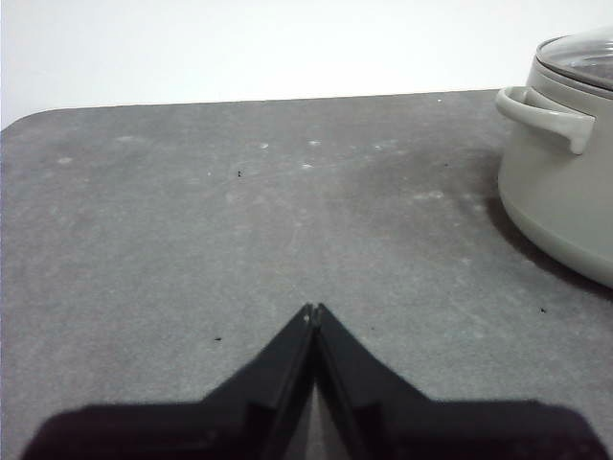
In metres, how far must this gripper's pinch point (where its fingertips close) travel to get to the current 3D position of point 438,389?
0.150

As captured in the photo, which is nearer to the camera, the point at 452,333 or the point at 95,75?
the point at 452,333

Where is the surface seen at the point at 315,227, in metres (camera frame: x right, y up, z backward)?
(0.002, 0.003, -0.392)

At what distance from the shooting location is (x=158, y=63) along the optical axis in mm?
687

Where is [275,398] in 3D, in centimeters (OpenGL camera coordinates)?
(-0.7, -3.1, -7.9)

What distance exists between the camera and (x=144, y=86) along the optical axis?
2.302 feet

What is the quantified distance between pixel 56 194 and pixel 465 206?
414 mm

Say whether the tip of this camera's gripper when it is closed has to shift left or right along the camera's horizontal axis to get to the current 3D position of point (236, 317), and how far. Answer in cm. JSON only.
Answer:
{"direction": "left", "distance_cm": 5.3}

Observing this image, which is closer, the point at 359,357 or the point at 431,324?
the point at 359,357

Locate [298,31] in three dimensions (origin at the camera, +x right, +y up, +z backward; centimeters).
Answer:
(-2.4, 31.2, -68.2)

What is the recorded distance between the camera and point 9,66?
66.5 cm

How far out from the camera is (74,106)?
2.318ft

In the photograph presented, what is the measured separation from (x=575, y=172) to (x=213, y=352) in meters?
0.260

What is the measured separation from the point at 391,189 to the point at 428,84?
378mm

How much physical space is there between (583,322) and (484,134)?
0.345m

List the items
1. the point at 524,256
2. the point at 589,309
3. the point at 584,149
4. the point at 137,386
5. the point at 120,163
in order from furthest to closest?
the point at 120,163 → the point at 524,256 → the point at 589,309 → the point at 584,149 → the point at 137,386

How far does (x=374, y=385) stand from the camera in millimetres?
84

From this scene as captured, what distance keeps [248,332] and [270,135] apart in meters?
0.361

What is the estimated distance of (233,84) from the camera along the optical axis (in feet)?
2.344

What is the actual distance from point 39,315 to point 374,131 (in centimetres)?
44.3

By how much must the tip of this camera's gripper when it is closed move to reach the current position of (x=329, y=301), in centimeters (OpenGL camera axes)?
(1.2, -2.4, -17.8)

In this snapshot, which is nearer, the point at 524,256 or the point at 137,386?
the point at 137,386

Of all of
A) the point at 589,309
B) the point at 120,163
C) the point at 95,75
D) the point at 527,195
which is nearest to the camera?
the point at 589,309

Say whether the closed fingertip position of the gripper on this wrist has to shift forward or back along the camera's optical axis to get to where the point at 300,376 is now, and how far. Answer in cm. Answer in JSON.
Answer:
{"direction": "back", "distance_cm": 3.6}

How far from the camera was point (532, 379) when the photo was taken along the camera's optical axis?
0.253m

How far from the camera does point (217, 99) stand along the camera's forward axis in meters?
0.724

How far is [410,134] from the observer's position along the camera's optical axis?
58.4 centimetres
